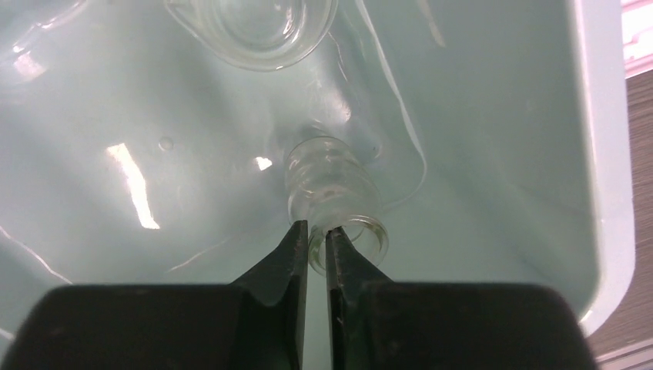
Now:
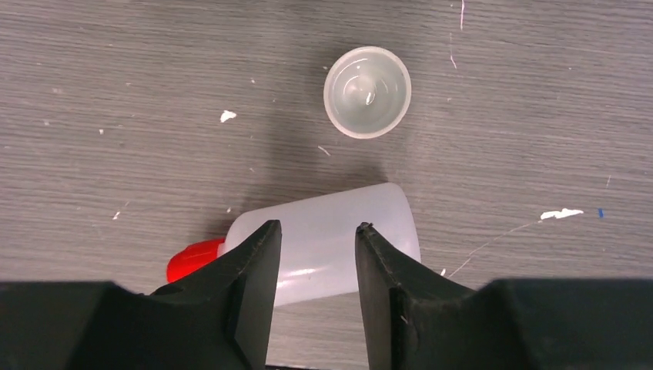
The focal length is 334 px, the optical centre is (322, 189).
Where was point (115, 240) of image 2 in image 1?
out of view
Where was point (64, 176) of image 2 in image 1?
out of view
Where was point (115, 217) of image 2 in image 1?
out of view
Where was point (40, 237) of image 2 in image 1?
out of view
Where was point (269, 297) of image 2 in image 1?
on the gripper
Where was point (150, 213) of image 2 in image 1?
out of view
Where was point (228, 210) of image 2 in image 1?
out of view
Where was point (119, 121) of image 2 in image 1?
out of view
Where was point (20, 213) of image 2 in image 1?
out of view
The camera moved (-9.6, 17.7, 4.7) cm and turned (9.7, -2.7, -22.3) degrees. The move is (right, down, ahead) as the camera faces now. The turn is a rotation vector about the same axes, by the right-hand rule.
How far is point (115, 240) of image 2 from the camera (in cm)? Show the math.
Same point in image 1: out of view, so can't triangulate
Depth ≈ 23.3 cm
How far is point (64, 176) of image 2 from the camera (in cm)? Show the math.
Same point in image 1: out of view, so can't triangulate
Depth ≈ 22.0 cm
